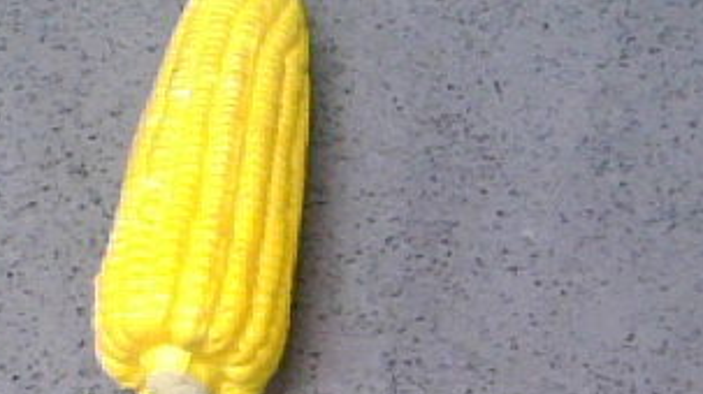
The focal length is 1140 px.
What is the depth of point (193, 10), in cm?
34.6
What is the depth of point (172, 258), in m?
0.283
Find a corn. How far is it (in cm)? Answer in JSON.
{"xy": [203, 242], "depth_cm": 28.6}
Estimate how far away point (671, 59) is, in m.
0.399
